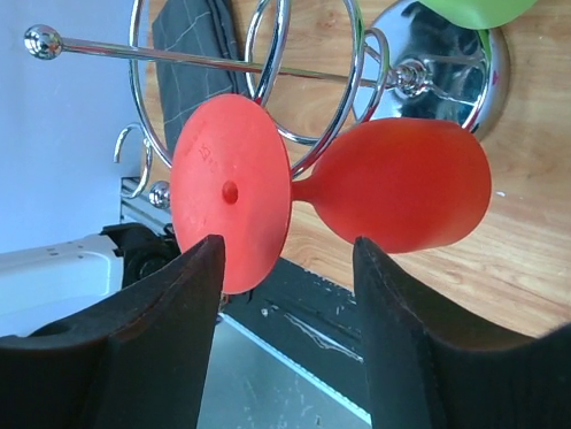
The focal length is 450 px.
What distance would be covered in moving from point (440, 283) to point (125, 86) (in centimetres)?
66.5

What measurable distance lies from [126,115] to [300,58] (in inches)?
18.01

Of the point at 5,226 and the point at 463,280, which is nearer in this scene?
the point at 463,280

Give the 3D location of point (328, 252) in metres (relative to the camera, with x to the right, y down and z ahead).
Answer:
(0.047, 0.041, 0.495)

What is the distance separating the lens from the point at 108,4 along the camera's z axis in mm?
750

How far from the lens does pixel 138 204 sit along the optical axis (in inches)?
32.18

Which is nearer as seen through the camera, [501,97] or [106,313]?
[106,313]

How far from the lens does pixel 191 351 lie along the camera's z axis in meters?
0.11

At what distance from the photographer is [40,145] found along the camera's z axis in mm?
750

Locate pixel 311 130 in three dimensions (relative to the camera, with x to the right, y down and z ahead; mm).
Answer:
(30, -93, 492)

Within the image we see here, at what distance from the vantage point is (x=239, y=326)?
62.6cm

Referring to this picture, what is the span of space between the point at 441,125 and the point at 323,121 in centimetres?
23.8

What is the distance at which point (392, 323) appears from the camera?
0.08 meters

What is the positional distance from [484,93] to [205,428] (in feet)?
2.09

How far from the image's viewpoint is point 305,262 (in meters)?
0.52

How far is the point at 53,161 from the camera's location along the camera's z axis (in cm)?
77.1

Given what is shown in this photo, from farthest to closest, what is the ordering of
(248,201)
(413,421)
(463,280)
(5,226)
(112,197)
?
(112,197) → (5,226) → (463,280) → (248,201) → (413,421)

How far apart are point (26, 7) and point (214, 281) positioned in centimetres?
74.2

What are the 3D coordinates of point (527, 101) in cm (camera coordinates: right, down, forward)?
(18.4, -8.5, 32.5)

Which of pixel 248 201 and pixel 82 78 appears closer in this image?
pixel 248 201

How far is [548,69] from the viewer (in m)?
0.31

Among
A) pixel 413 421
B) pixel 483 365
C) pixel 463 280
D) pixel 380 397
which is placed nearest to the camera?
pixel 483 365
